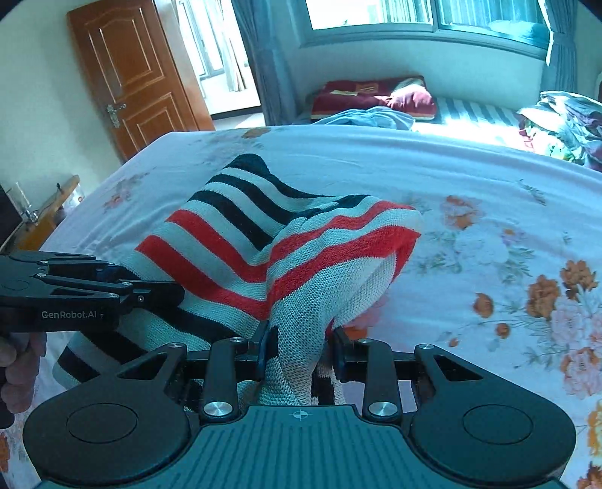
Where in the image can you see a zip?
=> Zip not found
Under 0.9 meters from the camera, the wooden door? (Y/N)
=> N
